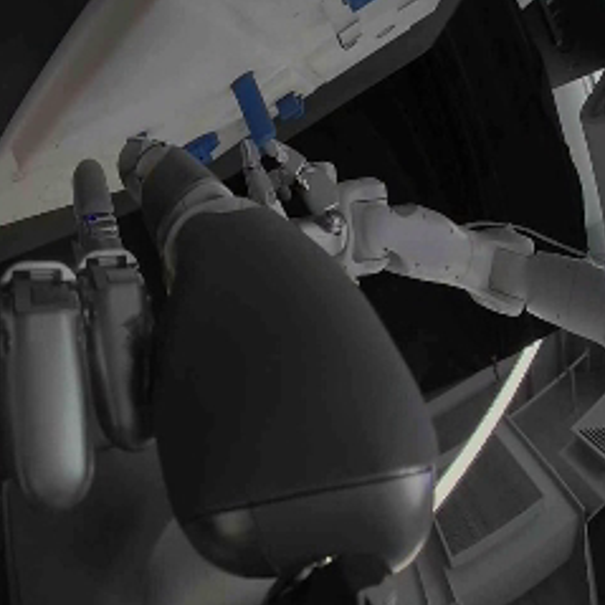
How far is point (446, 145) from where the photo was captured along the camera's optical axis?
4.588 ft

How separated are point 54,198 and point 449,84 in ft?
4.985

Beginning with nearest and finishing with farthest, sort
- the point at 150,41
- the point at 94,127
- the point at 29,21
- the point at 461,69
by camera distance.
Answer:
the point at 29,21
the point at 150,41
the point at 94,127
the point at 461,69

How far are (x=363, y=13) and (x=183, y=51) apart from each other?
0.426ft

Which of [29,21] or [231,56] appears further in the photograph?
[231,56]

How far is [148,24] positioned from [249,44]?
0.268 feet

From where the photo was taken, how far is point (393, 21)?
0.932 ft

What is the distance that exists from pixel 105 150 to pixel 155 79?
0.217ft

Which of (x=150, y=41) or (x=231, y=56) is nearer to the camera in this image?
(x=150, y=41)

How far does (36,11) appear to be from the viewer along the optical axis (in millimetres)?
64

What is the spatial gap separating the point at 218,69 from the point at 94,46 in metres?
0.084

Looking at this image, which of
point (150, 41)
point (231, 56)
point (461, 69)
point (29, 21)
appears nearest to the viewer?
point (29, 21)

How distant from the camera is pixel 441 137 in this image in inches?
54.95

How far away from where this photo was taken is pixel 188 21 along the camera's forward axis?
0.099 meters

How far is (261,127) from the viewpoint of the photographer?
0.201 meters

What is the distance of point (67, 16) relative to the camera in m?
0.075

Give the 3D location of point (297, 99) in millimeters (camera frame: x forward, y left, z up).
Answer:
(346, -3, 172)

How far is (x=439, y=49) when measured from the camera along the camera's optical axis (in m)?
1.251

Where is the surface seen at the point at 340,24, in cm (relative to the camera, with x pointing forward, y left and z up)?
(18.8, -3.3, 13.4)

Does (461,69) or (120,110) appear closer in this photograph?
(120,110)

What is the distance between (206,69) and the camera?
148mm

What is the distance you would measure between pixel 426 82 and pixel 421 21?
1.103 m

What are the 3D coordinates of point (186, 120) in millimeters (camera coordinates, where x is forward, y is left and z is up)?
(212, 77, 102)
